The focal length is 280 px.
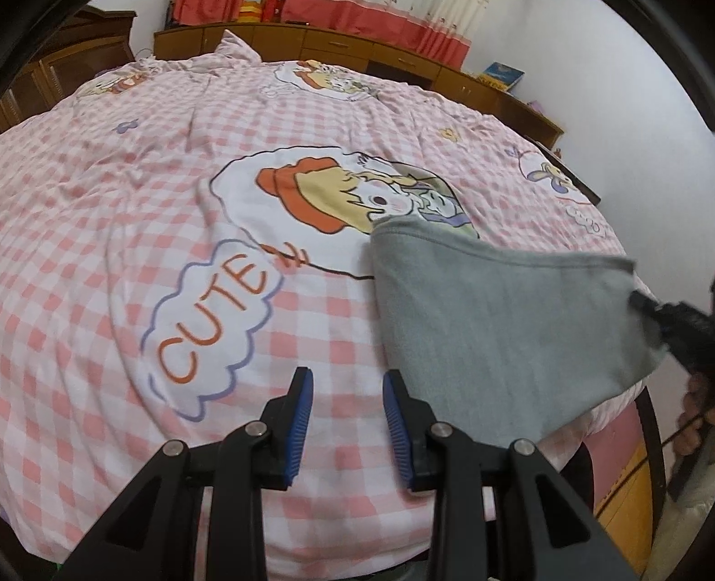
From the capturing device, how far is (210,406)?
0.13 metres

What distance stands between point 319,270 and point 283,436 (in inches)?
6.08

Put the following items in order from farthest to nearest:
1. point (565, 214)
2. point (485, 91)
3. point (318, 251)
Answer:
point (485, 91) → point (565, 214) → point (318, 251)

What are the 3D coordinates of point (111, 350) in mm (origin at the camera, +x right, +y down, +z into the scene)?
(-157, 36, 123)

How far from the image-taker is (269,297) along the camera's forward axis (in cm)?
18.3

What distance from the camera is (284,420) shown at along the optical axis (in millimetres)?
79

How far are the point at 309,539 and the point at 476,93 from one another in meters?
2.72

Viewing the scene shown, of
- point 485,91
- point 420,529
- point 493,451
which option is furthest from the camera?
point 485,91

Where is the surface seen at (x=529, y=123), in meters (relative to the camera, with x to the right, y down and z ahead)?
(1.431, -1.395, 1.667)

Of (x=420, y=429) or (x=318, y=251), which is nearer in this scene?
(x=420, y=429)

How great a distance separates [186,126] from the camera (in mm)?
321

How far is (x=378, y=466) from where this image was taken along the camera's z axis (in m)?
0.15

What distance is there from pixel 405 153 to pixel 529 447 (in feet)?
1.52

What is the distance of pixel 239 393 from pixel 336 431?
0.207 feet

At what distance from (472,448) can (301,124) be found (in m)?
0.49

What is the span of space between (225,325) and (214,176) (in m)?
0.21

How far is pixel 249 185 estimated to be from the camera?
0.27m

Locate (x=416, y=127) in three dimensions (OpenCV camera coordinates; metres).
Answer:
(0.135, -0.364, 0.536)

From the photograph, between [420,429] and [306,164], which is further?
[306,164]

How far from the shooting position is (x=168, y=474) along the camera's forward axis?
0.160 feet

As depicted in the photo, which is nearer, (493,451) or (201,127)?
(493,451)

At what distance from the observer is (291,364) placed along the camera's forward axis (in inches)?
6.34

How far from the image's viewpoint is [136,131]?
11.09 inches
